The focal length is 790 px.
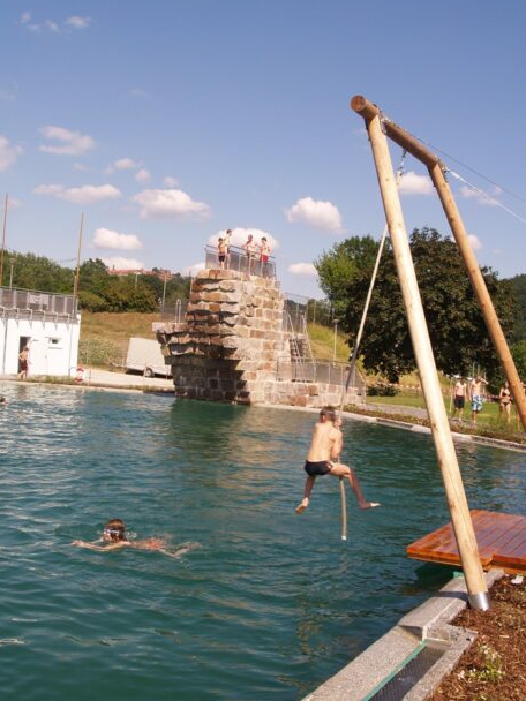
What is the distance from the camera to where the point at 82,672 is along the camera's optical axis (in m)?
7.49

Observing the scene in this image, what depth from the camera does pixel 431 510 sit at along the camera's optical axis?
52.3 ft

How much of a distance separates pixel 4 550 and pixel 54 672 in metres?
3.98

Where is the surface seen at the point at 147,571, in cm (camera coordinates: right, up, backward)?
(-156, -296, -1066)

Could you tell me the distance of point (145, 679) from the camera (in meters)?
7.44

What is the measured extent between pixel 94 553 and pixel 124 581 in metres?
1.19

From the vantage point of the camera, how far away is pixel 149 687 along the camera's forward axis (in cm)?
729

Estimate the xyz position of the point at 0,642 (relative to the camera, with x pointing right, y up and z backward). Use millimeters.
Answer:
(-2650, -2953, -8043)

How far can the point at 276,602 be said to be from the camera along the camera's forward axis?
9.79m

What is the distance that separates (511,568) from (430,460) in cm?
1284

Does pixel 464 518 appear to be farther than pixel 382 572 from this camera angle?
No

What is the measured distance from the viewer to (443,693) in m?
5.85

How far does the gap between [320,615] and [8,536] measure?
5.03 meters

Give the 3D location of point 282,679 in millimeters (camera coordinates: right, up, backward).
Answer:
(183, -3165, -7643)

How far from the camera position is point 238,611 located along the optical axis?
30.8 ft

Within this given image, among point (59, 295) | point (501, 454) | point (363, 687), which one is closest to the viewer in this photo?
point (363, 687)

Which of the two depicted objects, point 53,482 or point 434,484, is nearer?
point 53,482

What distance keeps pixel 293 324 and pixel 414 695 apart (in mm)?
35866

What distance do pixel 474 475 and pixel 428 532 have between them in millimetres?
7269

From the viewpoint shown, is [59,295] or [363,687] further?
[59,295]

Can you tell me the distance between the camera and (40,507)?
539 inches

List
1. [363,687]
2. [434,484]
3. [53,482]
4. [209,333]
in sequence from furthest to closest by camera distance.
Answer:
[209,333], [434,484], [53,482], [363,687]

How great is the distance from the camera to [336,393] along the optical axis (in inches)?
1547
